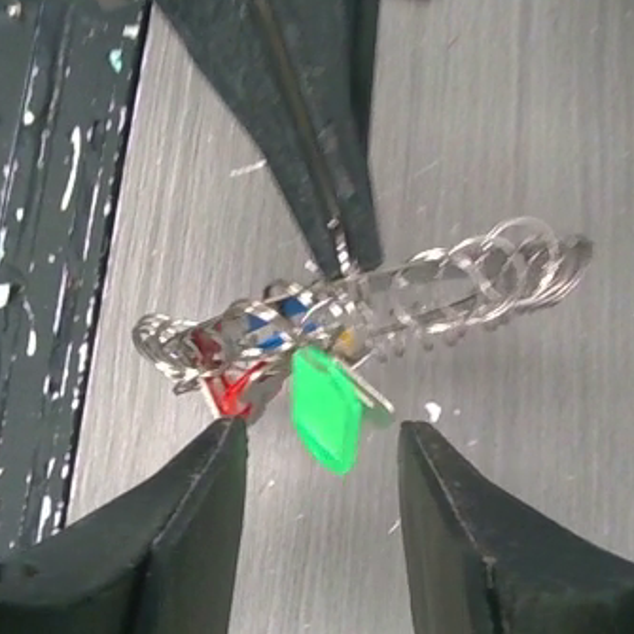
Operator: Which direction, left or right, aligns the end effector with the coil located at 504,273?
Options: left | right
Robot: right
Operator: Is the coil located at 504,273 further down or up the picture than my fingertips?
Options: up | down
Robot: up
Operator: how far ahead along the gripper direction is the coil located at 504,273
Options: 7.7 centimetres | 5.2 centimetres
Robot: 5.2 centimetres
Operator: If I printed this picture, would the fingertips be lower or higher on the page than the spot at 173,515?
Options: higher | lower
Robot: higher
